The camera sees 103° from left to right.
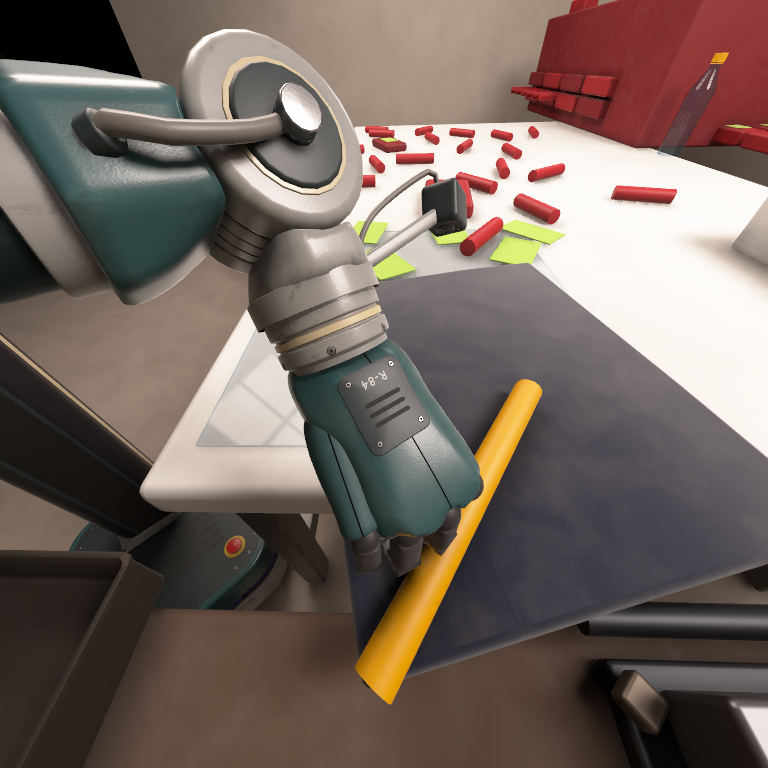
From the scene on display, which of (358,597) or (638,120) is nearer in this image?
(358,597)

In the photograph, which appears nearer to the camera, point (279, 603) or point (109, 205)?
point (109, 205)

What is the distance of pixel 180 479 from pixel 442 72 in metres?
3.542

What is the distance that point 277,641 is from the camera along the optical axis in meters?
0.238

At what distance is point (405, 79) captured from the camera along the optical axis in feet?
8.309

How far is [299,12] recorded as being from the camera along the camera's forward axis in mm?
2284

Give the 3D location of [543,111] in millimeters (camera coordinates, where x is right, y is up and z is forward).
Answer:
(1042, 1780, 1963)

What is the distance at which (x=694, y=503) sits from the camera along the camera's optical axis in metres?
0.238

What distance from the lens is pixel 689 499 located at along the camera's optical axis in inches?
9.46

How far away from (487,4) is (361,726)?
3756 mm

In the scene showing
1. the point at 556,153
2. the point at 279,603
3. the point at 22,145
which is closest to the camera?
the point at 22,145

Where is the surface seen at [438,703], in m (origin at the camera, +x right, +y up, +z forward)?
(0.039, -0.227, 0.213)

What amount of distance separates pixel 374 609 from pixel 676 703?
0.635ft

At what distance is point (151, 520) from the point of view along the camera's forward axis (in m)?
0.717

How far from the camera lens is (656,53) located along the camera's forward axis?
3.676 feet

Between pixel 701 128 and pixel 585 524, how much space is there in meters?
1.813

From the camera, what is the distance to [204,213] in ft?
0.337

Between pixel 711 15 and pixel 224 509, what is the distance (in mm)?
1914

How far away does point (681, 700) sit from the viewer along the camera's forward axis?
183 millimetres

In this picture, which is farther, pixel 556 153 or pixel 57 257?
pixel 556 153

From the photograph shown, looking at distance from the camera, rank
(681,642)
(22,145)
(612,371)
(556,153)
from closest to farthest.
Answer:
1. (22,145)
2. (681,642)
3. (612,371)
4. (556,153)

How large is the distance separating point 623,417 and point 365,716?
0.328m

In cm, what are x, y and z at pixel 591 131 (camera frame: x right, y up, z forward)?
(102.8, 125.1, 148.9)
